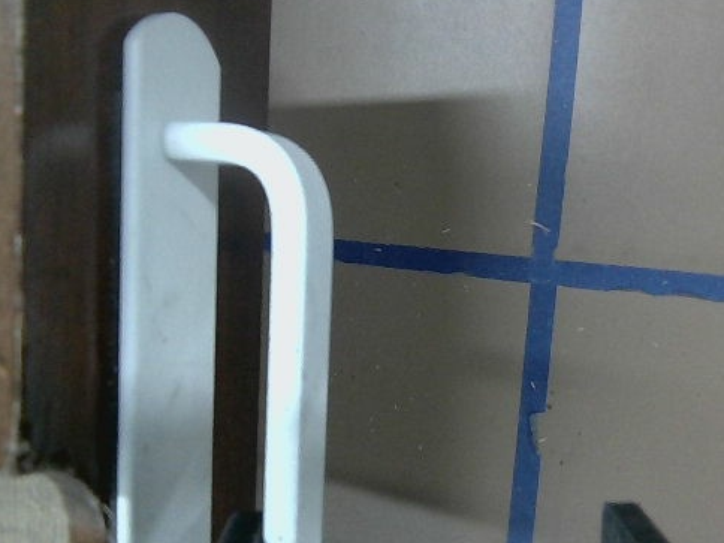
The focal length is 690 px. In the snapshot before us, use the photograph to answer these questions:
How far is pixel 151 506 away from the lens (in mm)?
137

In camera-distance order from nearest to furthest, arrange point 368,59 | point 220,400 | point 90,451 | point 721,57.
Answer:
point 90,451 < point 220,400 < point 721,57 < point 368,59

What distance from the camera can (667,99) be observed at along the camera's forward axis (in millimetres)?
240

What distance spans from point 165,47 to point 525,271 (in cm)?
17.1

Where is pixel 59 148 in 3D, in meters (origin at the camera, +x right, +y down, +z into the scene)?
(-0.049, -0.020, 0.115)

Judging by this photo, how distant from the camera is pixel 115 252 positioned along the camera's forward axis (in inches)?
5.04

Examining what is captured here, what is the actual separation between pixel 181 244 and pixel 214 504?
60mm

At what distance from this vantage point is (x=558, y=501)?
26.2cm

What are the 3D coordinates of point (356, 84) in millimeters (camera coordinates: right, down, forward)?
(-2, -78, 291)

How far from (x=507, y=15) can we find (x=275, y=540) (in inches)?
8.35

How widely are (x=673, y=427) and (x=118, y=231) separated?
20.4 centimetres

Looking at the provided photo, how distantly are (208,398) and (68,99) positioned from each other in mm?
67

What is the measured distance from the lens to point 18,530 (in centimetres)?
19.0

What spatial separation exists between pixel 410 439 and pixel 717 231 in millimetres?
143

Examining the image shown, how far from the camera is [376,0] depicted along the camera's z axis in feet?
0.936

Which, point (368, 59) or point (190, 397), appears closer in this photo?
point (190, 397)

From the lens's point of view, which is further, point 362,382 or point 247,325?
point 362,382

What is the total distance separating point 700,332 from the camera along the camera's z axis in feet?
0.783

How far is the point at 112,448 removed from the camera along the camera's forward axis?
131mm

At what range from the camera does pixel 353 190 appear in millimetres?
293

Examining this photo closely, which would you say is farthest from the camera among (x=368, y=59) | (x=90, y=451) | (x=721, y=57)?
(x=368, y=59)

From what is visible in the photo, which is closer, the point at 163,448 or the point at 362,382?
the point at 163,448

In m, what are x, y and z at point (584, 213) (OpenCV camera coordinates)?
(0.082, -0.022, 0.254)
